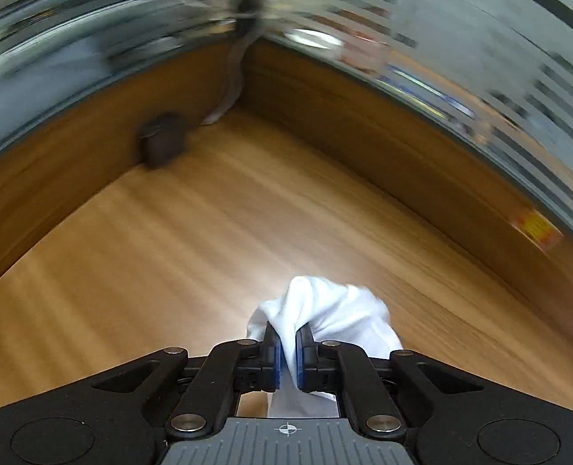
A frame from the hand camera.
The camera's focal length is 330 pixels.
Q: Work out how far point (103, 183) is from the camera's viewpoint.
1: 117.1 cm 2: 62.1 cm 3: 220.9 cm 4: 32.9 cm
A: 4
Q: Compute the depth of point (470, 315) in camera coordinates.
1: 49.3 cm 2: 114.5 cm 3: 32.4 cm 4: 75.1 cm
A: 3
Q: For this image, determine the depth of point (21, 315).
1: 23.0 cm 2: 10.5 cm
A: 1
